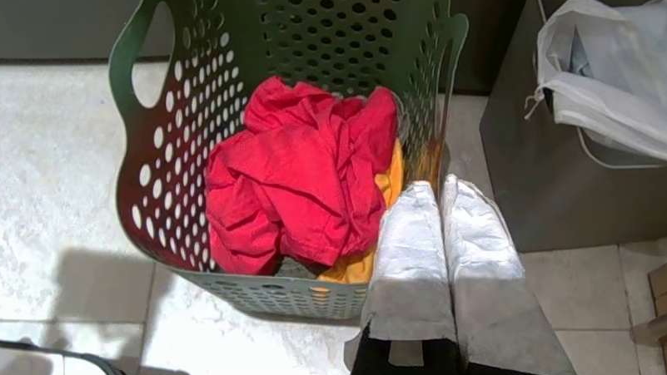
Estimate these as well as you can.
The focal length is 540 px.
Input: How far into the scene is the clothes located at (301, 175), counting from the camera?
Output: Roughly 0.576 metres from the viewpoint.
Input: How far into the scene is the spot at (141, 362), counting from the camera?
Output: Roughly 0.696 metres from the viewpoint.
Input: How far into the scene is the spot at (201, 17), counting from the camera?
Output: Roughly 0.607 metres from the viewpoint.
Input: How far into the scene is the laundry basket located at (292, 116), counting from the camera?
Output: Roughly 0.665 metres from the viewpoint.
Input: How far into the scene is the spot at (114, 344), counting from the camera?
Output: Roughly 0.705 metres from the viewpoint.
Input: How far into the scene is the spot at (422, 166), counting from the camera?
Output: Roughly 0.557 metres from the viewpoint.
